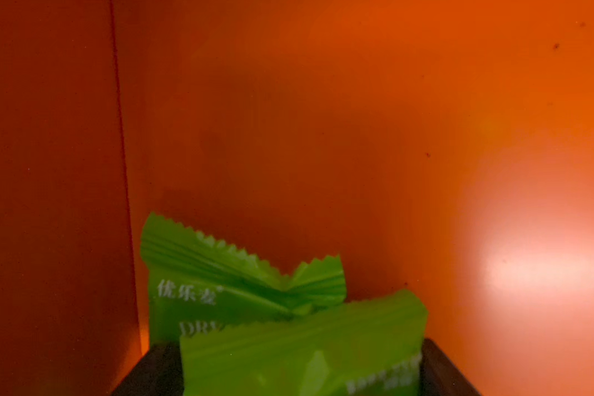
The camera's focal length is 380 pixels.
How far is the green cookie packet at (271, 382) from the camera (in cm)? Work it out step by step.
Actual size ≈ 4.8 cm
Edges: (184, 382), (418, 382)
Size in the image = 418 - 184 = 234 px
Distance = focal length * actual size / size in the image = 380 * 4.8 / 234 = 7.8 cm
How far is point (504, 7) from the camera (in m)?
0.078
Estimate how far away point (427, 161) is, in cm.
8.8
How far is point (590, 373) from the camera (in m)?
0.091
